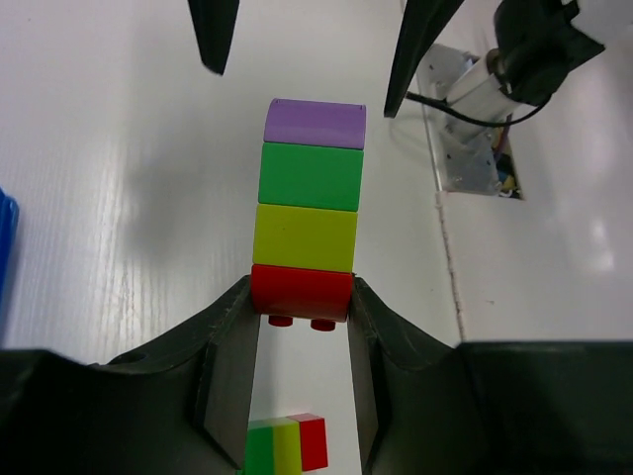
**Which side of the photo, bottom or top, should a crop start from so that the yellow-green lego brick located at [304, 237] disappears before the purple brick located at [304, 123]?**
bottom

**Sweeping your gaze down the frame from its upper edge, which would you notice first, the yellow-green lego brick located at [304, 237] or the purple brick located at [304, 123]?**
the purple brick

